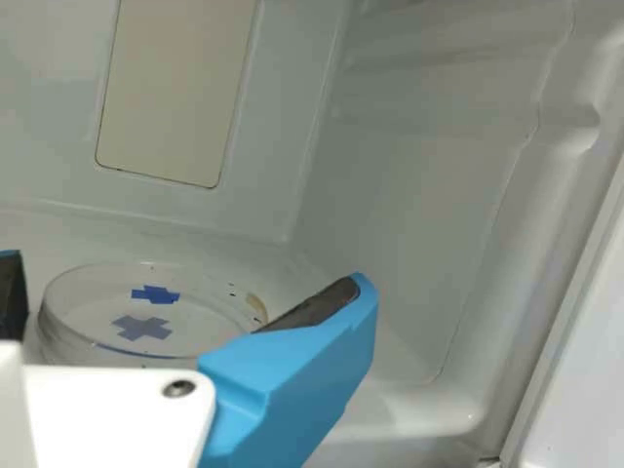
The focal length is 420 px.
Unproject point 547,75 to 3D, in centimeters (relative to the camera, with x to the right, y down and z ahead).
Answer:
(10.8, -7.4, 20.1)

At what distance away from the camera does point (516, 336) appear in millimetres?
198

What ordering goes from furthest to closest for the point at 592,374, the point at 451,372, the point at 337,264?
the point at 337,264, the point at 451,372, the point at 592,374

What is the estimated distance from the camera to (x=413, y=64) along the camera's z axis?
0.979 ft

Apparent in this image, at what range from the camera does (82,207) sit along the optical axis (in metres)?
0.362

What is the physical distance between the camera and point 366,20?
0.367m

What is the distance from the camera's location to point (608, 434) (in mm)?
144

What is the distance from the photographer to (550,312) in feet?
0.634

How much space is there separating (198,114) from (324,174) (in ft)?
0.406

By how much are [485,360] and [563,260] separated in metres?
0.059

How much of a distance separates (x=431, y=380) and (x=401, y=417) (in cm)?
4.5

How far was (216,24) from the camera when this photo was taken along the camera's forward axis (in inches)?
14.27

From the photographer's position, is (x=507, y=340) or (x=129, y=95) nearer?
(x=507, y=340)

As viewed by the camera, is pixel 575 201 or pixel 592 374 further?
pixel 575 201

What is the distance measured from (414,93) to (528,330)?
0.568 feet

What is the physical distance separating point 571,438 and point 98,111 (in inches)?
14.69

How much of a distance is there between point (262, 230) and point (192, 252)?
0.313 ft

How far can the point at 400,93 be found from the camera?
30.9cm

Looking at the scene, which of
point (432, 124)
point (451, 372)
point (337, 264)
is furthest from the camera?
point (337, 264)

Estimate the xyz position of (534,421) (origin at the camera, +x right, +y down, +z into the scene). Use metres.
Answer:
(0.085, 0.073, 0.166)

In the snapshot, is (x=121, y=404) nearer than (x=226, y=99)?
Yes

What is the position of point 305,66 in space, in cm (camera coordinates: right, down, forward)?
(-1.0, -15.7, 40.0)

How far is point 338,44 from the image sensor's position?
15.73 inches
